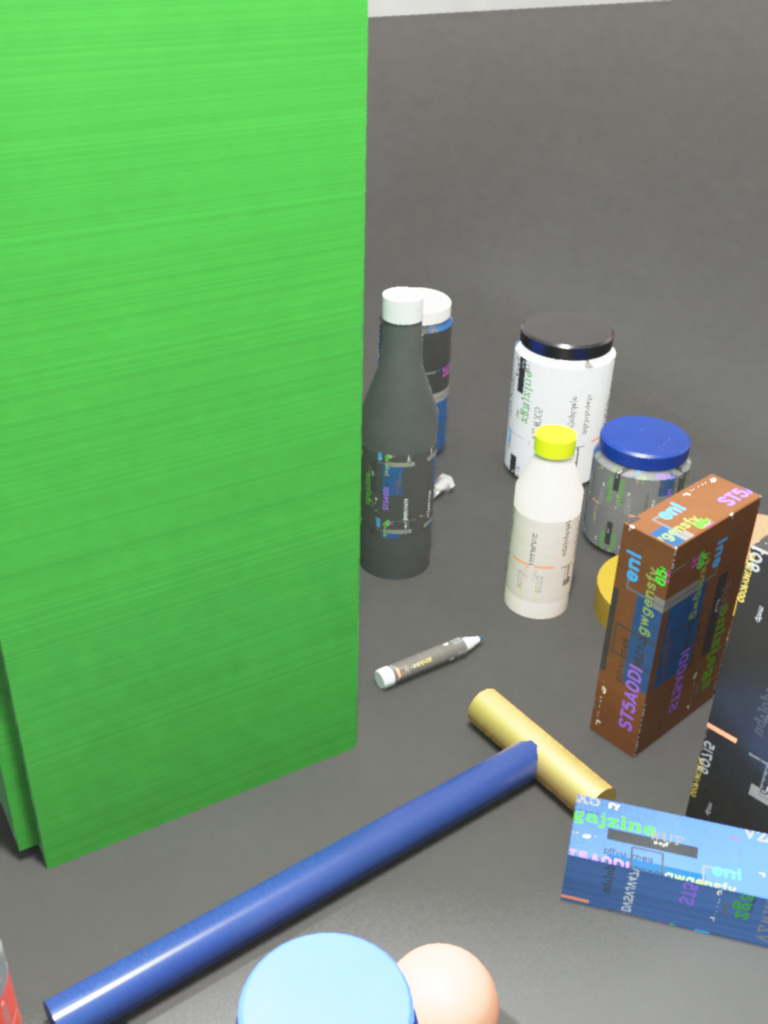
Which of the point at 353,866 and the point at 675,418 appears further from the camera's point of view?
the point at 675,418

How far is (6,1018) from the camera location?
457 millimetres

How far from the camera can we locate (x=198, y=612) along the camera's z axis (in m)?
0.592

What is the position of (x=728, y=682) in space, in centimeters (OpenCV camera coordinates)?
(19.4, 9.6, 60.8)

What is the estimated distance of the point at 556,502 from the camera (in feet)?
2.568

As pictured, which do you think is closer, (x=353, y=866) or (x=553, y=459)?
(x=353, y=866)

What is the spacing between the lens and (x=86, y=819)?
0.621 meters

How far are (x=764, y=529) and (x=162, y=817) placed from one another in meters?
0.579

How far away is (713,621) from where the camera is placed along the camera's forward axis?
2.322ft

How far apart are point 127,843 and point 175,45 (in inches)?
17.35

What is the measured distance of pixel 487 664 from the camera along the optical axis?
2.591 feet

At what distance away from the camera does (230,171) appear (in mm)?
482

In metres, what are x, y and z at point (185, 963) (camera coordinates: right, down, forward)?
(-0.101, 0.231, 0.552)

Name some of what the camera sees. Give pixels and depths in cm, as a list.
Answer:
- jar [559, 384]: 94.6 cm
- bottle [544, 526]: 79.3 cm

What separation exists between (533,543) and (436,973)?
36.3cm

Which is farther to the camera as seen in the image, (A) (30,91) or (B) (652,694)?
(B) (652,694)

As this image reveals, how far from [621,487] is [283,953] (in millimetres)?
516

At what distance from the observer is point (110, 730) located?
59.9 cm
